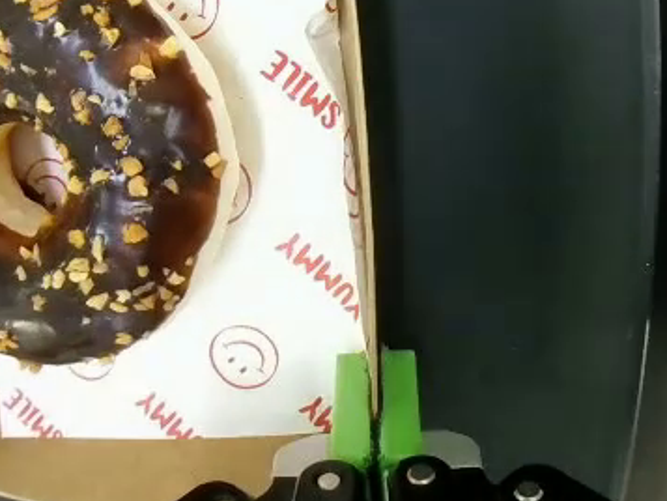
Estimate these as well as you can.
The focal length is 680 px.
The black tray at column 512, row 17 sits 5.5 in from the camera.
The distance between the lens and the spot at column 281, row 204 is 6.1 in.
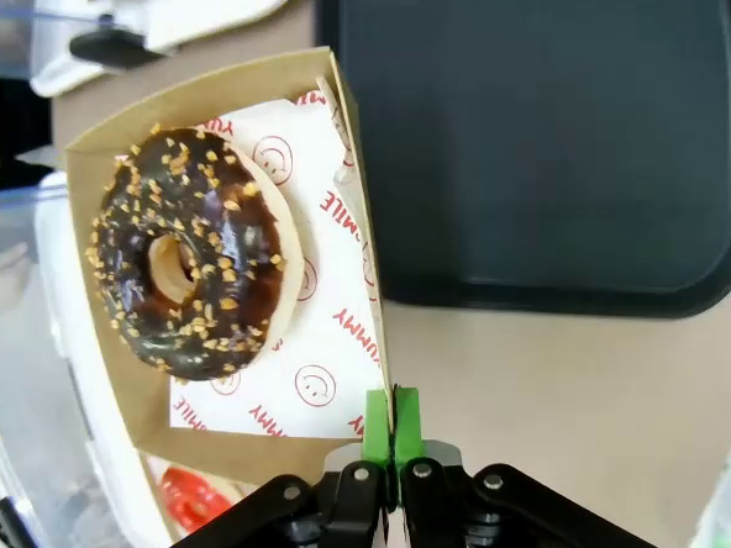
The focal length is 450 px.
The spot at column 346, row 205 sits 5.5 in from the camera.
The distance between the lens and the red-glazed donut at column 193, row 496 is 13.4 in.
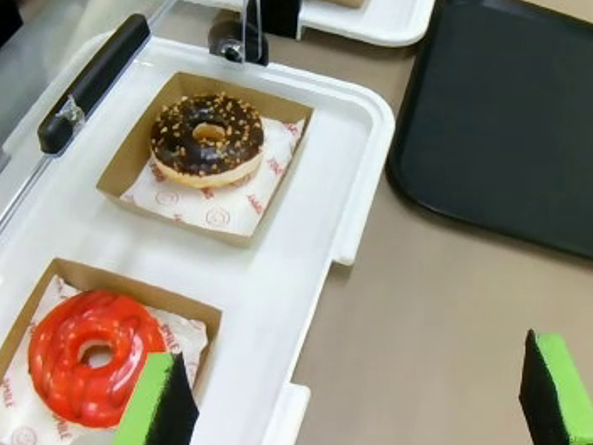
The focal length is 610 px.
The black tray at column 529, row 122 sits 22.2 in from the camera.
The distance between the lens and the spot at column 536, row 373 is 5.0 in.
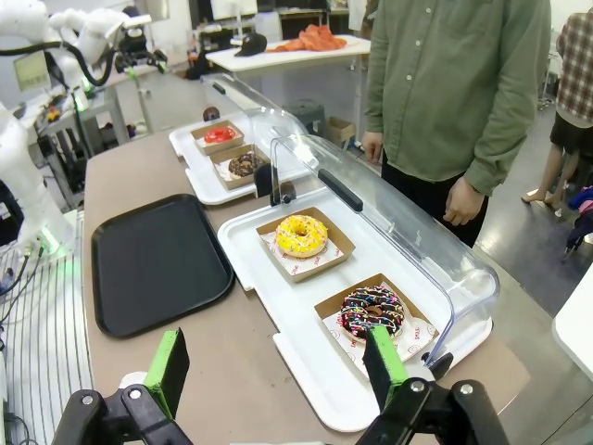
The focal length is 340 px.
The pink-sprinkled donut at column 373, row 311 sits 18.2 in from the camera.
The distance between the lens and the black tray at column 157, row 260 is 24.3 in.
